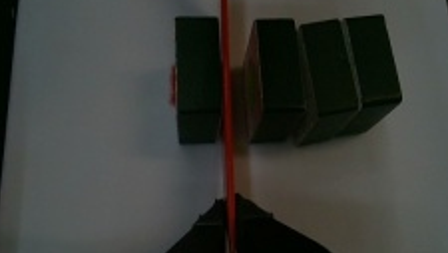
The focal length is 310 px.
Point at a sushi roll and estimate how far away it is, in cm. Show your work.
Pixel: (327, 76)
Edge pixels: (305, 82), (357, 84)
Size in pixels = √((357 - 305)² + (84 - 82)²) = 52 px
Real size ≈ 2.3 cm
Distance from the camera = focal length × real size / size in pixels = 310 × 2.3 / 52 = 13.7 cm
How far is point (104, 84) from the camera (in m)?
0.17
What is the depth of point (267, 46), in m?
0.14
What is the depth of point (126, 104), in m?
0.16
